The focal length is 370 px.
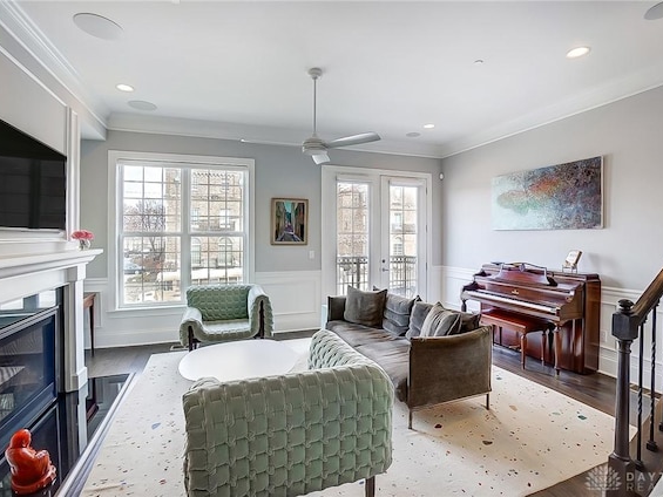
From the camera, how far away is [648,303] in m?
1.68

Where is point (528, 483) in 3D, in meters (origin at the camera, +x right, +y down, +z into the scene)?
(1.12, 1.33, 2.05)

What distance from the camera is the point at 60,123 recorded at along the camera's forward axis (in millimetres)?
3232

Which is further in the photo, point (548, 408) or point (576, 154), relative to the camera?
point (576, 154)

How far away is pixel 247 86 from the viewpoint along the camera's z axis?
3.69 meters

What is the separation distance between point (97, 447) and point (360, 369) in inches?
77.8

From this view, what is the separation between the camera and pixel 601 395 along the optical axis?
3.15 metres

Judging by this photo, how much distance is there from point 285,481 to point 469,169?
507 cm

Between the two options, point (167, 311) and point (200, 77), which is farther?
point (167, 311)

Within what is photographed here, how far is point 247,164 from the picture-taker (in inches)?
202

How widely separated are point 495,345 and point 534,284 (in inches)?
43.8

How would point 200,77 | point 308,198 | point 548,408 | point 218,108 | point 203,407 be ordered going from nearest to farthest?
point 203,407
point 548,408
point 200,77
point 218,108
point 308,198

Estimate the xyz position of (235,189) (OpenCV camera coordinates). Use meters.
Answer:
(-1.35, -0.84, 5.22)

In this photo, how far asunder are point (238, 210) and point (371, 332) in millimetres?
2672

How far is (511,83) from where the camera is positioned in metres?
3.57

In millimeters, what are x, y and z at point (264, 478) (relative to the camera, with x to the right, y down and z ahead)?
(-285, 985, 1579)

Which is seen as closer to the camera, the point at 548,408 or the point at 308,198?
the point at 548,408

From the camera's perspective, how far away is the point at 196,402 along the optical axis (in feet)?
4.84

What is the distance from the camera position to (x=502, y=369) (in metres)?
3.80

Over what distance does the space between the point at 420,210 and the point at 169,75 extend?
4.11 meters

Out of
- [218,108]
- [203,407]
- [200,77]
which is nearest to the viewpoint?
[203,407]

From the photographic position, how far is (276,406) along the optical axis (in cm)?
157

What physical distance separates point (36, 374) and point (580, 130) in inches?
220
